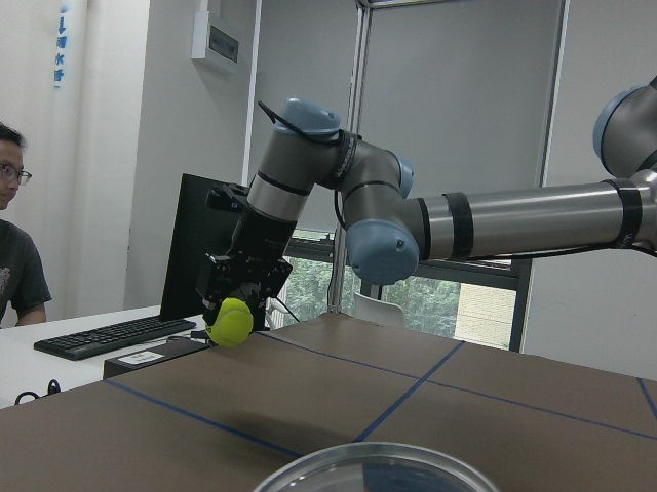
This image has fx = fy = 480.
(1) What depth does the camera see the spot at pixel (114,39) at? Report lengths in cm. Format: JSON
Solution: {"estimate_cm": 232.6}
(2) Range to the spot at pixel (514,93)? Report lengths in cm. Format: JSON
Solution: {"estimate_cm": 236.7}
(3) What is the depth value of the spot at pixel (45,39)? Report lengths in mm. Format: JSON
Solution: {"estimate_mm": 2403}
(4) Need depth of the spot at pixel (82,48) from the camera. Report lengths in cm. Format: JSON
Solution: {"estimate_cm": 233.7}
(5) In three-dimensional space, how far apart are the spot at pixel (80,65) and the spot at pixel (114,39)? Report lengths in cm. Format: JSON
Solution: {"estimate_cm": 21.0}
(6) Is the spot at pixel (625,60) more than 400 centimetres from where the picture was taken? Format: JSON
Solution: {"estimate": false}
